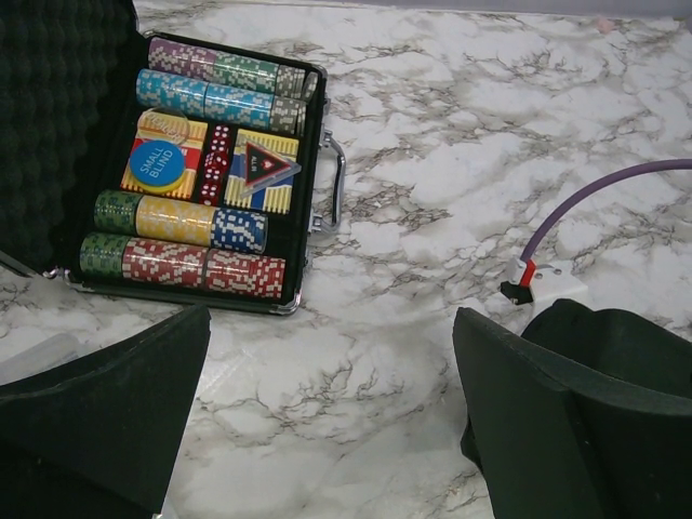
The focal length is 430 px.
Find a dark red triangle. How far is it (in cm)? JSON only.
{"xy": [263, 164], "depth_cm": 43.5}
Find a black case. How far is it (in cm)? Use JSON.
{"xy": [72, 56], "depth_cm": 35.7}
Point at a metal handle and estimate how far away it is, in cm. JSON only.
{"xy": [318, 224], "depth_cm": 43.4}
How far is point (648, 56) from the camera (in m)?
0.69
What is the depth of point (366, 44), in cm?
56.9
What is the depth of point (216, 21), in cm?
53.2
